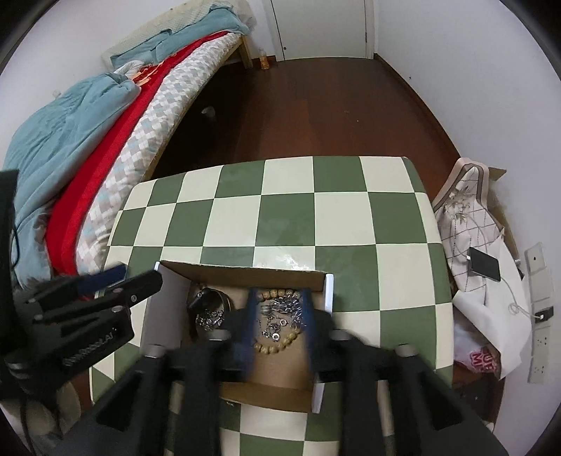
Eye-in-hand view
### Need depth of the point at (x=376, y=210) from the camera. I need it in cm.
26.9

### Along the viewing direction, how far away is the point at (x=215, y=355) in cm?
6.7

### Q: distance between the point at (x=296, y=199) and the point at (x=161, y=72) in cm?
99.9

### What's the camera's distance to the point at (x=296, y=199) in cm?
29.7

### Which object has the greater depth, the point at (x=347, y=107) or the point at (x=343, y=254)?
point at (x=347, y=107)

### For this image, determine the depth of the point at (x=161, y=72). I need it in cm.
67.5

